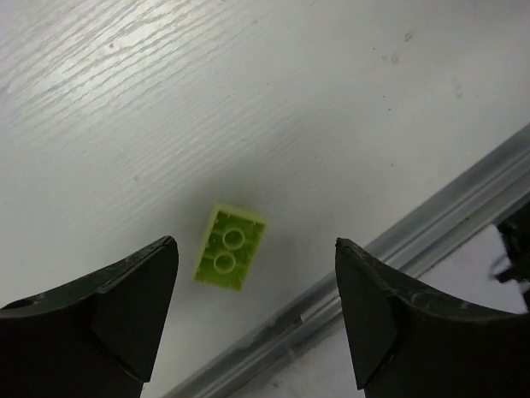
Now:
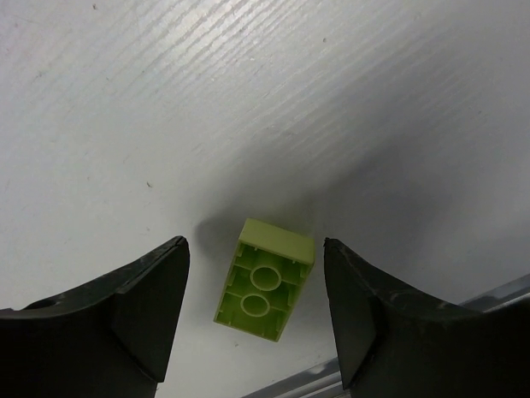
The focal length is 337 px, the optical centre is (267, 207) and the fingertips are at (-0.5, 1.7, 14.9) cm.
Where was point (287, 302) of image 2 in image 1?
[248, 258]
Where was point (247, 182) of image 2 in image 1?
[215, 174]
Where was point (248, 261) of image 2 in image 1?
[221, 227]
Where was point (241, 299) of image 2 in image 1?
[214, 260]
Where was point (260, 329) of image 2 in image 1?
[227, 282]
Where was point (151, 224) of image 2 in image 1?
[134, 211]
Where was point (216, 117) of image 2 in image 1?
[195, 128]
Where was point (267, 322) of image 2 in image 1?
[232, 276]
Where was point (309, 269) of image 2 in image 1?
[264, 228]
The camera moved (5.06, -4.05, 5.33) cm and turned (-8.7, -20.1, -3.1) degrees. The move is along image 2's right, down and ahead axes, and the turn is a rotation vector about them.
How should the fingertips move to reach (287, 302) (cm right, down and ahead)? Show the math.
In image 1: (248, 258)
Lens distortion: small
Corrected for the turn = (248, 258) rotated by (8.7, 20.1, 3.1) degrees = (367, 209)
Shift in y = 209 - 302 = -93 px
Pixels from centre = 209 - 207 = 2 px
Depth = (focal length * move down - pixels from centre * move ahead) / shift = (337 * (-4.05) - 2 * 5.33) / (-93) = (-1364.85 - 10.66) / (-93) = -1375.51 / (-93) = 14.8 cm
Right of the camera = (x - centre x) * depth / focal length = (287 - 267) * 14.8 / 337 = 0.9 cm
Down from the camera = (y - centre y) * depth / focal length = (302 - 207) * 14.8 / 337 = 4.2 cm
Offset = (right, down, depth) - fingertips = (0.9, 4.2, 14.8) - (-0.5, 1.7, 14.9) = (1.4, 2.5, -0.1) cm
Would closing now pinch that exact spot? maybe
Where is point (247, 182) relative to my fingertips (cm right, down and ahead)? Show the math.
In image 1: (215, 174)
Lens distortion: small
Corrected for the turn = (215, 174) rotated by (8.7, 20.1, 3.1) degrees = (338, 120)
Shift in x = 338 - 247 = 91 px
Pixels from centre = 338 - 267 = 71 px
Depth = (focal length * move right - pixels from centre * move ahead) / shift = (337 * 5.06 - 71 * 5.33) / 91 = (1705.22 - 378.43) / 91 = 1326.79 / 91 = 14.6 cm
Right of the camera = (x - centre x) * depth / focal length = (247 - 267) * 14.6 / 337 = -0.9 cm
Down from the camera = (y - centre y) * depth / focal length = (182 - 207) * 14.6 / 337 = -1.1 cm
Offset = (right, down, depth) - fingertips = (-0.9, -1.1, 14.6) - (-0.5, 1.7, 14.9) = (-0.4, -2.8, -0.3) cm
Would closing now pinch that exact spot? no
